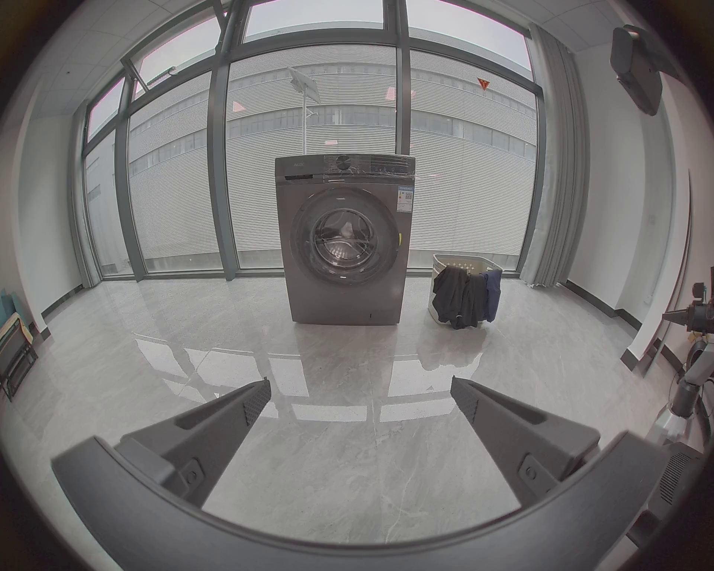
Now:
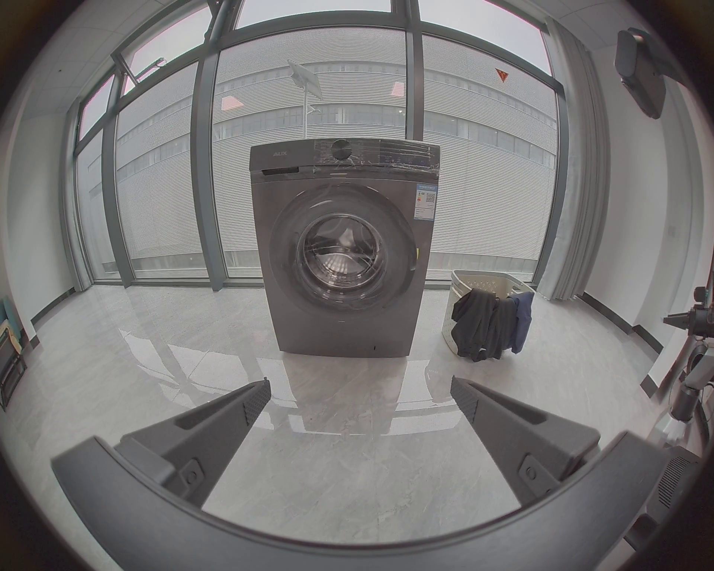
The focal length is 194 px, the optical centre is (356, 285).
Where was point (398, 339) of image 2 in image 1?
[389, 308]
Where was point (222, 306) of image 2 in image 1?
[237, 292]
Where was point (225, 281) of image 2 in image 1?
[237, 272]
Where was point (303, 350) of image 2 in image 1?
[312, 320]
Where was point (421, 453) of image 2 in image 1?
[409, 392]
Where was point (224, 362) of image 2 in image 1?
[245, 333]
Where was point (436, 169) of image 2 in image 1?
[412, 175]
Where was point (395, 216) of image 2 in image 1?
[383, 210]
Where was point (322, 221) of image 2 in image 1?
[329, 215]
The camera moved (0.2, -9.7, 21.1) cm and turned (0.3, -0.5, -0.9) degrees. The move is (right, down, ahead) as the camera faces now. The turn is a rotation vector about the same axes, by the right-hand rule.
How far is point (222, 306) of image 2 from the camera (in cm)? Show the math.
Match in image 1: (237, 292)
Lens distortion: too large to triangulate
Estimated depth ≈ 118.0 cm
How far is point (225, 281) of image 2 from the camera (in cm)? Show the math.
Match in image 1: (237, 272)
Lens distortion: too large to triangulate
Estimated depth ≈ 144.7 cm
